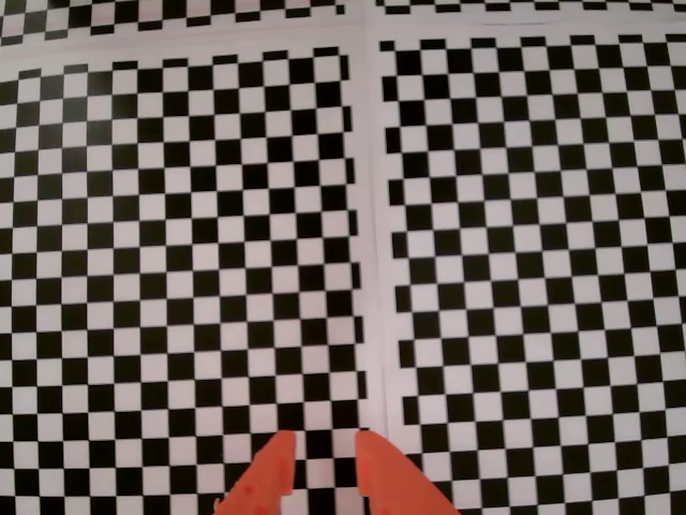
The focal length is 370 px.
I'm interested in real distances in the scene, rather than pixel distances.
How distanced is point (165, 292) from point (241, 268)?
0.062 feet

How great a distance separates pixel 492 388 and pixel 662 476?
0.046m

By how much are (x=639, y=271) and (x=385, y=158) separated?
0.067 meters

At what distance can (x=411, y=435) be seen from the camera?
3.42 inches

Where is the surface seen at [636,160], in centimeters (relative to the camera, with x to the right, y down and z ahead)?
(7.2, -2.5, 9.1)

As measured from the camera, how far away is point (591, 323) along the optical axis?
0.290 ft

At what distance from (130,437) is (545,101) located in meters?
0.128

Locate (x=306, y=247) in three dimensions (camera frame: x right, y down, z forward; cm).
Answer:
(-0.9, -0.4, 9.0)

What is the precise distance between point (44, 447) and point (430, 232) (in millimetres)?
106

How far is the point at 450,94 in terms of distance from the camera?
93 mm

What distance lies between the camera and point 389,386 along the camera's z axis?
0.088 m

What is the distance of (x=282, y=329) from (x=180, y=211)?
1.50 inches

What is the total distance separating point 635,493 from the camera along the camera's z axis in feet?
0.280

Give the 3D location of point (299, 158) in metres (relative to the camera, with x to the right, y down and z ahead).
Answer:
(-0.010, -0.026, 0.092)

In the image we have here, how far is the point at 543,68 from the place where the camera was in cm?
9.3

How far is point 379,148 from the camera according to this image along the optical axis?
9.2 centimetres

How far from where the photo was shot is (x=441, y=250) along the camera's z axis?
3.53 inches

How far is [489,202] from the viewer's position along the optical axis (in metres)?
0.091
